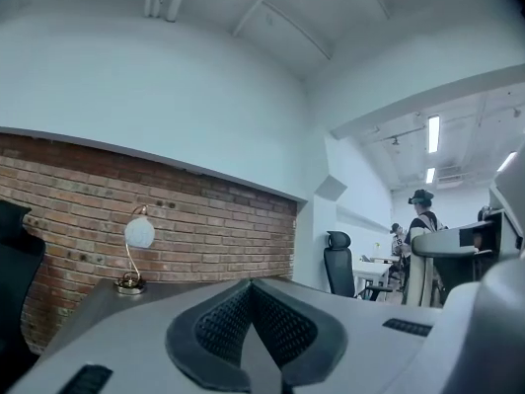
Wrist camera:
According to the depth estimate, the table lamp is 526 mm from the camera.
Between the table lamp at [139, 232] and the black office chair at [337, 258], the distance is 1387 mm.
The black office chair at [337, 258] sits 1131 mm from the camera.
